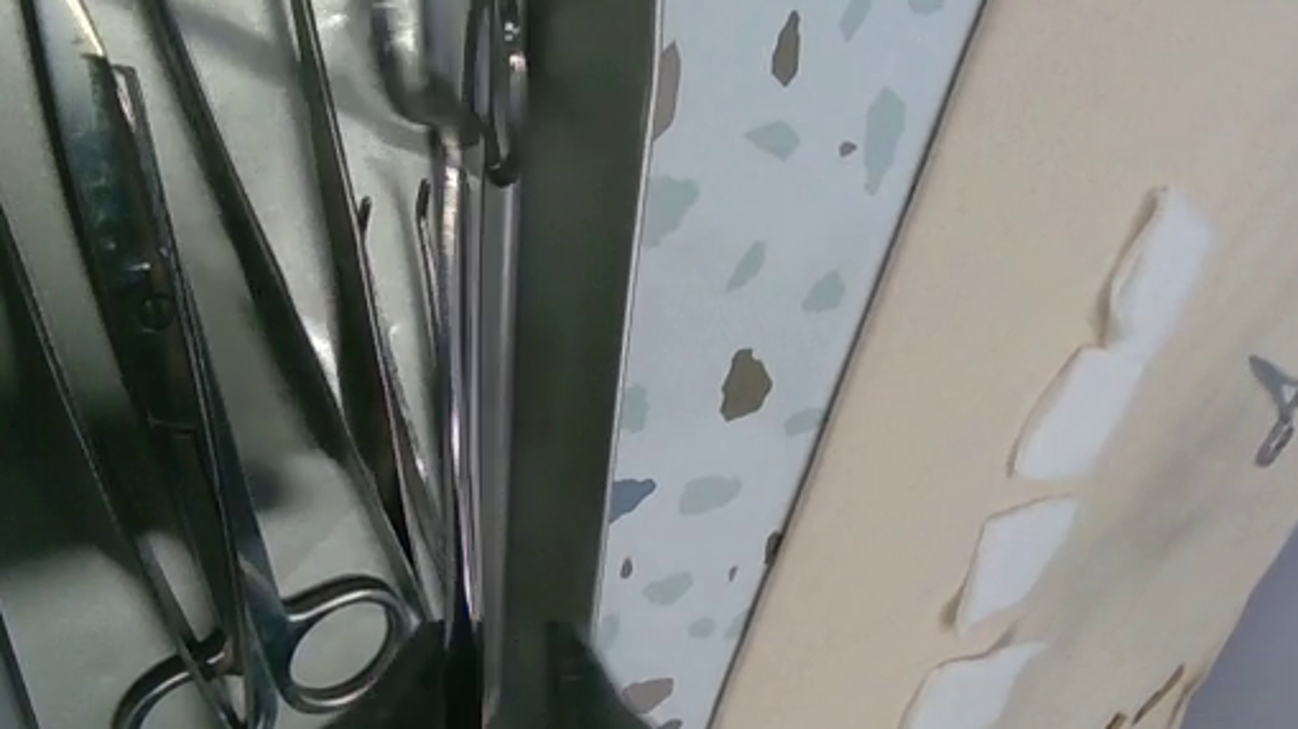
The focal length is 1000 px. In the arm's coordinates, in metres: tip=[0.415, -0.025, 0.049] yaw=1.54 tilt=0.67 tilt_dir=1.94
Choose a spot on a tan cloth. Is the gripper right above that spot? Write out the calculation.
Tan cloth: pixel (1166, 39)
Where the gripper would land: (389, 517)
Error right in the picture ≈ 0.227 m
Error up in the picture ≈ 0.055 m
Picture right, in the arm's axes = (cos(yaw), sin(yaw)) = (cos(1.54), sin(1.54)) = (0.031, 1.000)
Picture up, in the arm's axes = (-sin(yaw), cos(yaw)) = (-1.000, 0.031)
Move = error right · picture right + error up · picture up = 0.227 · (0.031, 1.000) + 0.055 · (-1.000, 0.031) = (-0.048, 0.229) m
New position = tip + move = (0.415, -0.025) + (-0.048, 0.229) = (0.367, 0.204) m
Length of the move = √((-0.048)² + 0.229²) = 0.234 m
Lined up (within 0.02 m)? 0.234 ≥ 0.02, so no
